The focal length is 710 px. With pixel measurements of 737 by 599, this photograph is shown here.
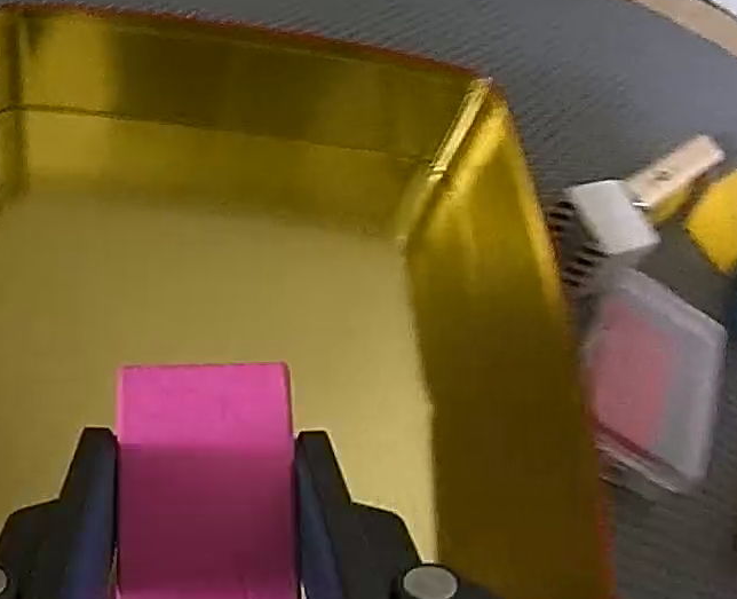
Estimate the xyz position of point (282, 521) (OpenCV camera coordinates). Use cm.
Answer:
(-1.3, 3.6, 10.9)

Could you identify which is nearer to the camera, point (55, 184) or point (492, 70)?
point (55, 184)

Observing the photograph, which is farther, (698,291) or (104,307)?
(698,291)

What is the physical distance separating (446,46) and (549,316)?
0.185 m

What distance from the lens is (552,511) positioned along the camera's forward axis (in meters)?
0.176

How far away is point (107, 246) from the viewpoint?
0.711 ft

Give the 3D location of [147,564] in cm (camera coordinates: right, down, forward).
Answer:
(-3.3, 4.2, 10.2)

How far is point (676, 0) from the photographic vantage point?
0.450 metres

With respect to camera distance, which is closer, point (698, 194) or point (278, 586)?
point (278, 586)

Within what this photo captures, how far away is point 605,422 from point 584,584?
7.3 centimetres

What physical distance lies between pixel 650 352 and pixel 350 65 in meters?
0.144

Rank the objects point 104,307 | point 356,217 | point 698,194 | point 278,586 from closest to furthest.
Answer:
point 278,586
point 104,307
point 356,217
point 698,194

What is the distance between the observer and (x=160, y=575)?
102 mm

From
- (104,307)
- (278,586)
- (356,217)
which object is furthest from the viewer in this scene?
(356,217)

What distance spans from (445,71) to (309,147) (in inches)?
2.28

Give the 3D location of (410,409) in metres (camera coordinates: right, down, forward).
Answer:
(0.014, 0.034, 0.220)

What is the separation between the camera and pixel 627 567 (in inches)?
8.45

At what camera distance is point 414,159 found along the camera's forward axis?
0.263 m

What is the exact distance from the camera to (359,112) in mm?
246

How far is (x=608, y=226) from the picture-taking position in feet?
0.816

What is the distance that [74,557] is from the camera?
0.262 feet

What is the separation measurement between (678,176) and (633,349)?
0.299ft

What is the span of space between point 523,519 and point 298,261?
11.1cm
